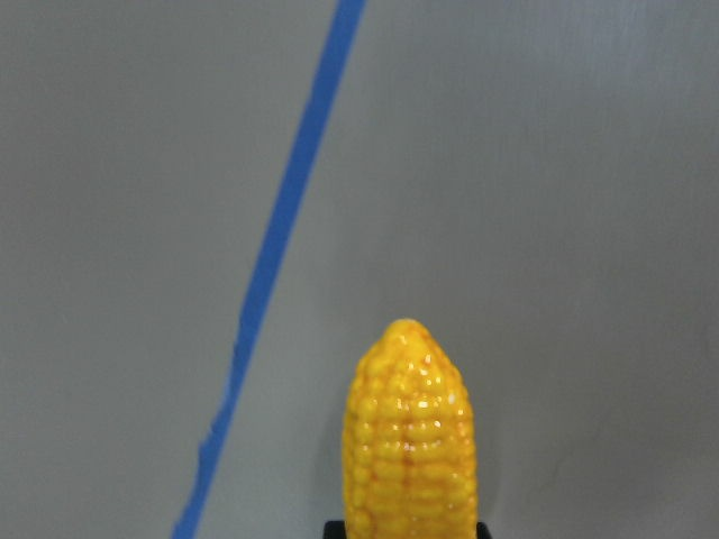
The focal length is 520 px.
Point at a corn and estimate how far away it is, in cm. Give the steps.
Location: (408, 432)
Endpoints: (343, 429), (472, 429)
Apparent span = 472 − 343 = 129 px
True span ≈ 3.7 cm
Distance = focal length × true span / apparent span = 520 × 3.7 / 129 = 14.9 cm
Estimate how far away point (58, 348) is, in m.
0.252
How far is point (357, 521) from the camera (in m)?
0.141
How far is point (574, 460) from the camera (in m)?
0.216
